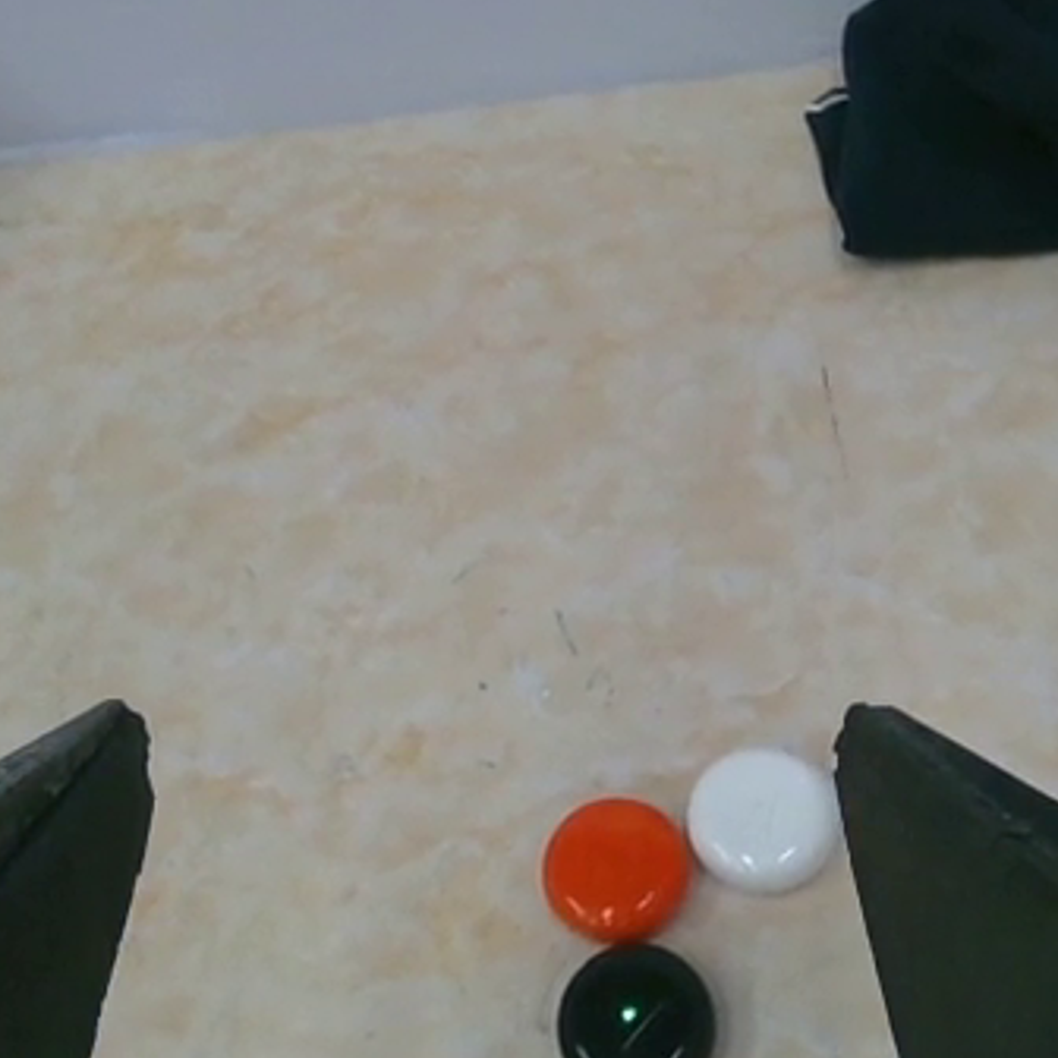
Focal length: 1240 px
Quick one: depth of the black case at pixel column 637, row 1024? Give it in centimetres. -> 37.1
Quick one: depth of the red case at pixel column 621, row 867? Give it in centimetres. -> 40.2
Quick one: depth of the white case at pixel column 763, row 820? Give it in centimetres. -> 40.1
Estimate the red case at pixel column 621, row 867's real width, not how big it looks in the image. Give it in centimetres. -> 4.8
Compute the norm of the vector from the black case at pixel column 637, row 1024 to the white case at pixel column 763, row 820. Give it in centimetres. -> 7.7
